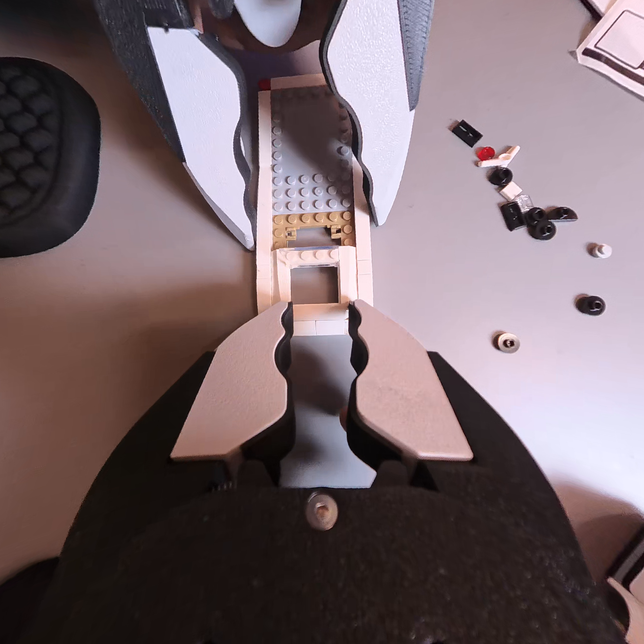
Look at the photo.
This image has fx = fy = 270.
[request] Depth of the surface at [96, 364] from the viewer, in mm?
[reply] 167 millimetres, roughly.
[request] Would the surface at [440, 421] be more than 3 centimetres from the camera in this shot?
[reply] yes
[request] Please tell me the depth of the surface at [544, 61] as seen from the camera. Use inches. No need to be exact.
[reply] Somewhere near 6 inches.
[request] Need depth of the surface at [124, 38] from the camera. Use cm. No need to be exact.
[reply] About 9 centimetres.
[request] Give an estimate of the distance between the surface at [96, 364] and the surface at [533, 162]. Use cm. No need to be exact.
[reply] It's about 29 centimetres.
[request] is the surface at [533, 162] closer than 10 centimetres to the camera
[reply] no
